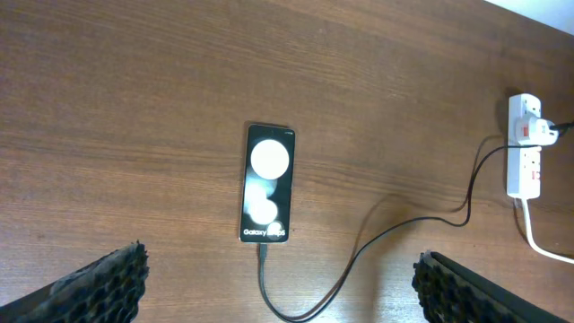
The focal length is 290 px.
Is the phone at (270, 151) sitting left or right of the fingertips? Left, I think.
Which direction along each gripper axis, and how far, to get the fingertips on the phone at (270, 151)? You'd move 2.5 cm to the left, 9.9 cm down and 31.3 cm forward.
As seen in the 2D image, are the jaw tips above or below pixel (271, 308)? The jaw tips appear above pixel (271, 308) in the 2D image.
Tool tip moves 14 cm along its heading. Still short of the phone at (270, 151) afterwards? yes
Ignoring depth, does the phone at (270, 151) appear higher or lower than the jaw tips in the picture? The phone at (270, 151) is higher in the picture.
